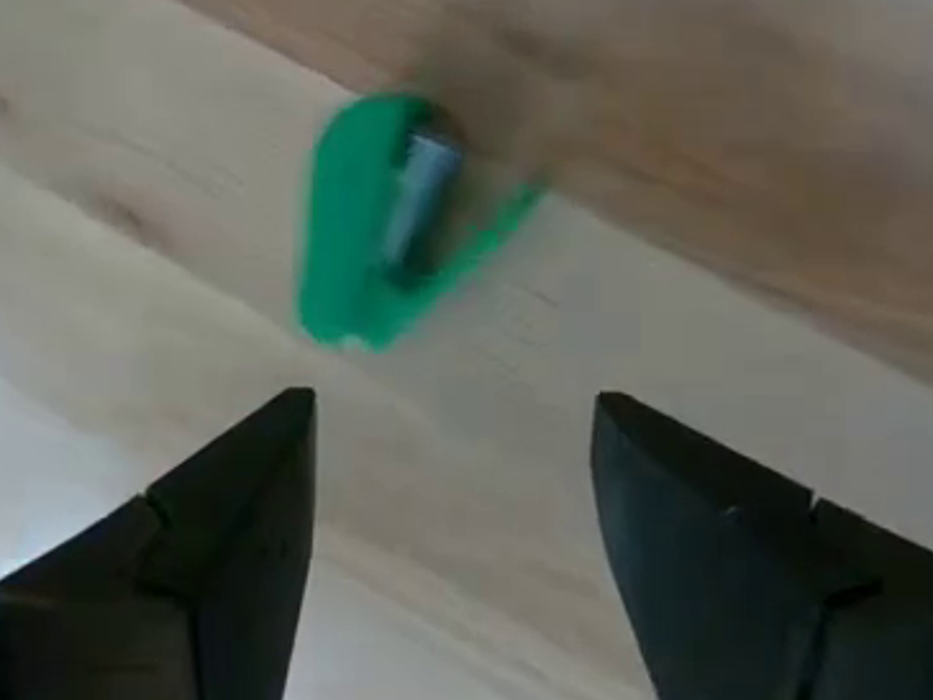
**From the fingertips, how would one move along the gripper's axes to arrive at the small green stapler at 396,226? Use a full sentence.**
In the end effector's own frame, reaching the small green stapler at 396,226 takes a move of 0.4 inches to the left, 0.9 inches up and 0.9 inches forward.

